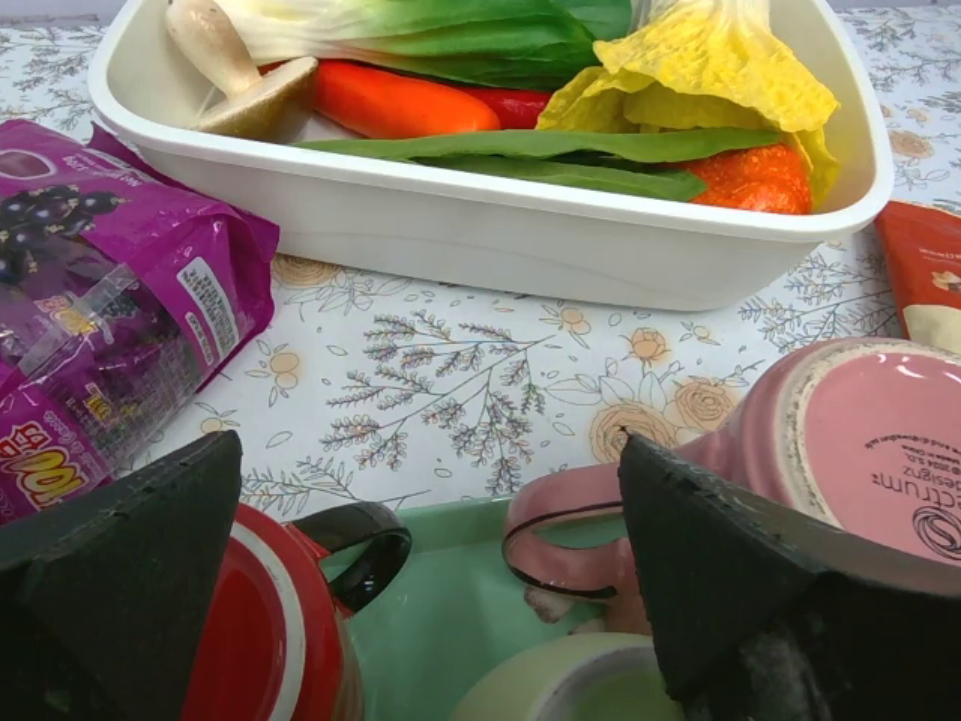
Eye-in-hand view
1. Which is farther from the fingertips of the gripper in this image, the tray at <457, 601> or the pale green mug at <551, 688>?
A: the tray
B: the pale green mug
A
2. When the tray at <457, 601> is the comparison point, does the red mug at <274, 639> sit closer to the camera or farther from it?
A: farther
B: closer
B
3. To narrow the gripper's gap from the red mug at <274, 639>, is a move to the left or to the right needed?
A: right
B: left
B
